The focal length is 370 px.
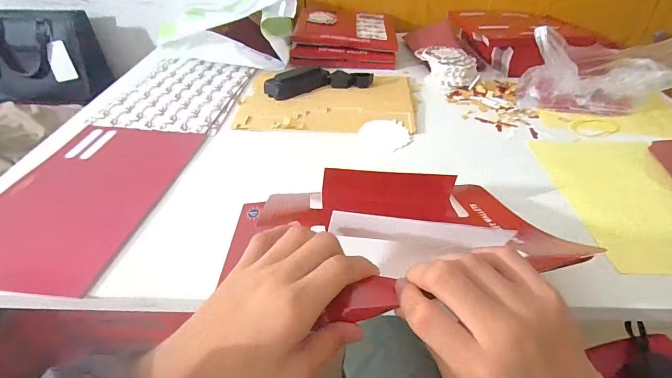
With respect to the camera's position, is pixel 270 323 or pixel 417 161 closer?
pixel 270 323

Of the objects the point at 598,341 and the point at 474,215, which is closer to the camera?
the point at 474,215

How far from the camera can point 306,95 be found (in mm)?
579

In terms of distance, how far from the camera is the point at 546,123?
523mm

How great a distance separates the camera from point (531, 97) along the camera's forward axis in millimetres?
568

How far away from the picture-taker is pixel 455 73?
0.60m

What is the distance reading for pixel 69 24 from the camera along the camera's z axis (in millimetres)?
823

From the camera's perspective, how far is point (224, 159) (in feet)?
1.50

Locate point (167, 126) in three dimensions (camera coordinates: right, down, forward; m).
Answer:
(-0.237, -0.088, 0.522)

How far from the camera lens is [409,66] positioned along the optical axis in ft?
2.35

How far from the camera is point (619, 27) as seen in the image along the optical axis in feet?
2.77

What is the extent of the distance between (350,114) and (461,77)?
8.40 inches

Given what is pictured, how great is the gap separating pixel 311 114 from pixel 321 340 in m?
0.39

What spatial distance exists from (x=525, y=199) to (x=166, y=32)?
24.37 inches

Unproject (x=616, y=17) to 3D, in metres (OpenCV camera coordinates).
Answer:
(0.652, -0.400, 0.834)

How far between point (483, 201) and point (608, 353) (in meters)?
0.39

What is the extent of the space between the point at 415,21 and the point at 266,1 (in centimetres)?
40.4

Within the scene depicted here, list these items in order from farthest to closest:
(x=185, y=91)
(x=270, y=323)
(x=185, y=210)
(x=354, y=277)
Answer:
1. (x=185, y=91)
2. (x=185, y=210)
3. (x=354, y=277)
4. (x=270, y=323)

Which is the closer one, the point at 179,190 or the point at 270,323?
the point at 270,323

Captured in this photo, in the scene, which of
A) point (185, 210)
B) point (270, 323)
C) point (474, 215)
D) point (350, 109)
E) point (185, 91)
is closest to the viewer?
point (270, 323)

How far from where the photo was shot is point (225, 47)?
0.65 meters

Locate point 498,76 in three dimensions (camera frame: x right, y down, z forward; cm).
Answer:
(29.9, -20.7, 66.4)

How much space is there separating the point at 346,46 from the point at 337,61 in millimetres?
32
